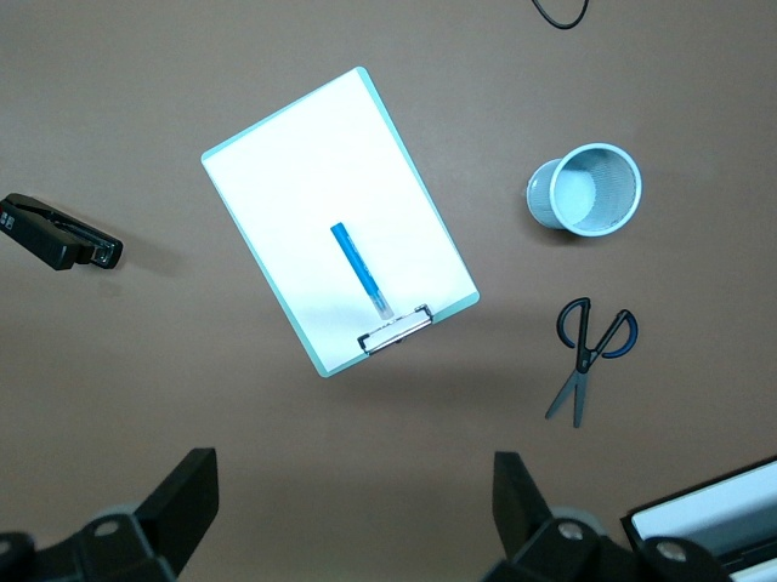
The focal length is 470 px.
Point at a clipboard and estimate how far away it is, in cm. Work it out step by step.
Pixel: (322, 164)
Edges: (280, 109), (400, 340)
Apparent span = √((400 − 280)² + (340 − 109)²) = 260 px
Real span ≈ 30.8 cm
Distance from the camera = focal length × real span ÷ apparent span = 470 × 30.8 ÷ 260 = 55.7 cm
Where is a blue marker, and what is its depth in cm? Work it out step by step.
Pixel: (357, 263)
Edges: (335, 224), (388, 318)
Apparent span = √((388 − 335)² + (318 − 224)²) = 108 px
Real span ≈ 13.0 cm
Distance from the camera = focal length × real span ÷ apparent span = 470 × 13.0 ÷ 108 = 56.6 cm
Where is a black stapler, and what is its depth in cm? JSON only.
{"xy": [52, 235], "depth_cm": 49.6}
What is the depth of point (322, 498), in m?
0.61
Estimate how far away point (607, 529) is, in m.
0.61
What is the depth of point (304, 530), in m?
0.62
